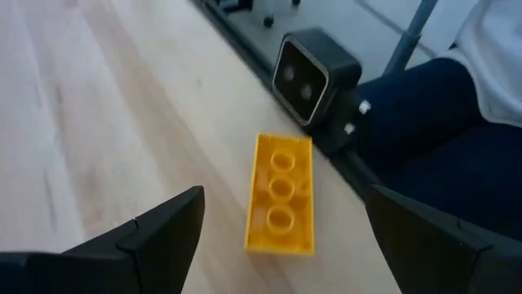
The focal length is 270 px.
**Question:** Width of the yellow plastic block please.
**Answer:** approx. 1.2 inches

**Question:** Give me the depth of the yellow plastic block.
**Answer:** approx. 5.0 inches

